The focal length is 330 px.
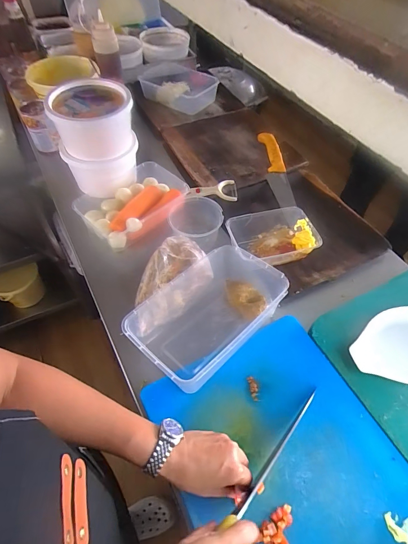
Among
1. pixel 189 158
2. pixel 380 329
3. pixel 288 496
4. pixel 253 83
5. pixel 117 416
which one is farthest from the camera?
pixel 253 83

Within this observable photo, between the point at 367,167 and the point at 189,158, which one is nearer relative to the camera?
the point at 189,158

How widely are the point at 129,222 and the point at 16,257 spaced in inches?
24.08

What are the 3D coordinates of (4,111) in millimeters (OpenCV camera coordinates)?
(-602, -484, 987)

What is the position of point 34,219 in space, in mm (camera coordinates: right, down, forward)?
(-511, -159, 988)

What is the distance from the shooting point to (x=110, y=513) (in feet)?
1.153

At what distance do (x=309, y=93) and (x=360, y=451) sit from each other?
501 millimetres

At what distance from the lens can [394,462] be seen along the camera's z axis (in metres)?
0.466

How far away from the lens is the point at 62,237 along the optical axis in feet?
3.712

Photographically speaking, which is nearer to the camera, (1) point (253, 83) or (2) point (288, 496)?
(2) point (288, 496)

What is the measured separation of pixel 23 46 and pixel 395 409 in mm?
1327

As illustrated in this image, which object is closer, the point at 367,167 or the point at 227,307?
the point at 227,307

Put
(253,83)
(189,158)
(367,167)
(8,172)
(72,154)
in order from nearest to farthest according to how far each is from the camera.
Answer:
(72,154)
(189,158)
(8,172)
(367,167)
(253,83)

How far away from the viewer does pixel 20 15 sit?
0.953 meters

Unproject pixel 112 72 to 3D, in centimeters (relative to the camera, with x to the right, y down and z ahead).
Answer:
(-26.9, -59.0, 96.7)

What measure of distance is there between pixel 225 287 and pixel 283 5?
491 millimetres

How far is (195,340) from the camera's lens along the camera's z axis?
57.0 centimetres

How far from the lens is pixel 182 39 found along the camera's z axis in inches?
44.57

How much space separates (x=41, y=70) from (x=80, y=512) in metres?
0.973

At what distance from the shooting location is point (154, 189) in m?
0.755

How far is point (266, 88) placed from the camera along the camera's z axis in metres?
1.835

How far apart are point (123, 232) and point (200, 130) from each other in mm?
442

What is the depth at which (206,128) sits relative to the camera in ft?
3.087
